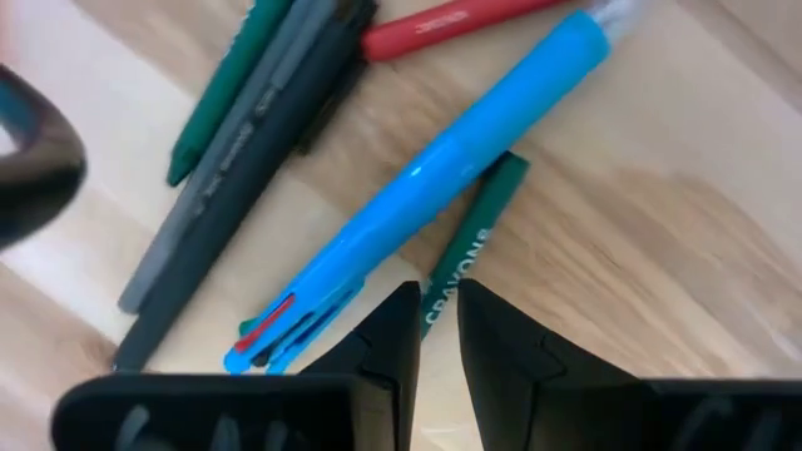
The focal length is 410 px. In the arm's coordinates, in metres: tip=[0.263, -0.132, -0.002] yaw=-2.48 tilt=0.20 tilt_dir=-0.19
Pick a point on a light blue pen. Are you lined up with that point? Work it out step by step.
Light blue pen: at (437, 188)
Spot straight below the gripper: (442, 293)
Gap right in the image ~ 0.000 m
Gap up in the image ~ 0.031 m
Image right, in the arm's axes = (cos(yaw), sin(yaw)) = (cos(-2.48), sin(-2.48)) = (-0.789, -0.614)
Image up, in the arm's axes = (-sin(yaw), cos(yaw)) = (0.614, -0.789)
Move = gap right * image right + gap up * image up = 0.000 * (-0.789, -0.614) + 0.031 * (0.614, -0.789) = (0.019, -0.024) m
Goal = tip + move = (0.263, -0.132) + (0.019, -0.024) = (0.282, -0.156) m
Distance to move = sqrt(0.019**2 + (-0.024)**2) = 0.031 m
Lined up (within 0.02 m)? 0.031 >= 0.02, so no
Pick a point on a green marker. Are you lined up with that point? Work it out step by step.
Green marker: at (474, 244)
Spot straight below the gripper: (442, 293)
Gap right in the image ~ 0.009 m
Gap up in the image ~ 0.015 m
Image right, in the arm's axes = (cos(yaw), sin(yaw)) = (cos(-2.48), sin(-2.48)) = (-0.789, -0.614)
Image up, in the arm's axes = (-sin(yaw), cos(yaw)) = (0.614, -0.789)
Move = gap right * image right + gap up * image up = 0.009 * (-0.789, -0.614) + 0.015 * (0.614, -0.789) = (0.002, -0.017) m
Goal = tip + move = (0.263, -0.132) + (0.002, -0.017) = (0.265, -0.149) m
Distance to move = sqrt(0.002**2 + (-0.017)**2) = 0.017 m
Lined up (within 0.02 m)? 0.017 < 0.02, so yes
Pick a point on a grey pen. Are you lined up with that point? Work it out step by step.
Grey pen: at (226, 163)
Spot straight below the gripper: (442, 293)
Gap right in the image ~ -0.059 m
Gap up in the image ~ 0.036 m
Image right, in the arm's axes = (cos(yaw), sin(yaw)) = (cos(-2.48), sin(-2.48)) = (-0.789, -0.614)
Image up, in the arm's axes = (-sin(yaw), cos(yaw)) = (0.614, -0.789)
Move = gap right * image right + gap up * image up = -0.059 * (-0.789, -0.614) + 0.036 * (0.614, -0.789) = (0.069, 0.008) m
Goal = tip + move = (0.263, -0.132) + (0.069, 0.008) = (0.332, -0.124) m
Distance to move = sqrt(0.069**2 + 0.008**2) = 0.069 m
Lined up (within 0.02 m)? 0.069 >= 0.02, so no
